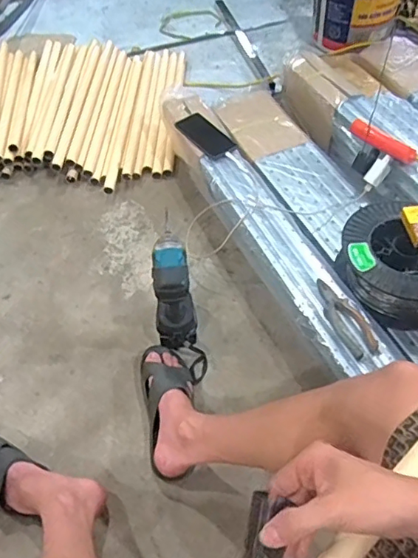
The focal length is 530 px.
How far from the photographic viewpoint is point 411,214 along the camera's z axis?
0.997 metres

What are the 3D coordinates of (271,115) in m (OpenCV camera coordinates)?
(0.162, -0.425, 1.364)

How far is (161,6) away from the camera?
1845 millimetres

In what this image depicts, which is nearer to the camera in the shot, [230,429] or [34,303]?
[230,429]

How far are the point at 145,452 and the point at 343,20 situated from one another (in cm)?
134.6

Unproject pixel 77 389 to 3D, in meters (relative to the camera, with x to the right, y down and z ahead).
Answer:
(-0.256, 0.215, 1.034)

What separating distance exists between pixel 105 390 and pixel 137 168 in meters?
0.607

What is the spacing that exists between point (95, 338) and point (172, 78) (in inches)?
33.23

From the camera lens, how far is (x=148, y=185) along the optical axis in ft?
4.476

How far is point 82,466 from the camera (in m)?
0.940

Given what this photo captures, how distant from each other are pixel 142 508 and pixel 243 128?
91.8cm

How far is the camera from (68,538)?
0.708 metres

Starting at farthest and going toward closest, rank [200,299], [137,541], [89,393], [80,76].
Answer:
[80,76] > [200,299] > [89,393] > [137,541]

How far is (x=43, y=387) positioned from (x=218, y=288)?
1.360ft

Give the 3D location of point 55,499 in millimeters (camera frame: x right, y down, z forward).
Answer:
(-229, 328, 798)

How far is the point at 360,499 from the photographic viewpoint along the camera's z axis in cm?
43.0

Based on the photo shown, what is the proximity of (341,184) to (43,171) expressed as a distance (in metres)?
0.757

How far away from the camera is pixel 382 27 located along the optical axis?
158.2 cm

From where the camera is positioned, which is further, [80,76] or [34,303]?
[80,76]

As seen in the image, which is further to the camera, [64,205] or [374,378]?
[64,205]

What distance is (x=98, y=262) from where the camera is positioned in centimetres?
121.7

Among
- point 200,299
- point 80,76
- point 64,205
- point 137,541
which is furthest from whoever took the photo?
point 80,76

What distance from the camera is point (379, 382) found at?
1.984ft
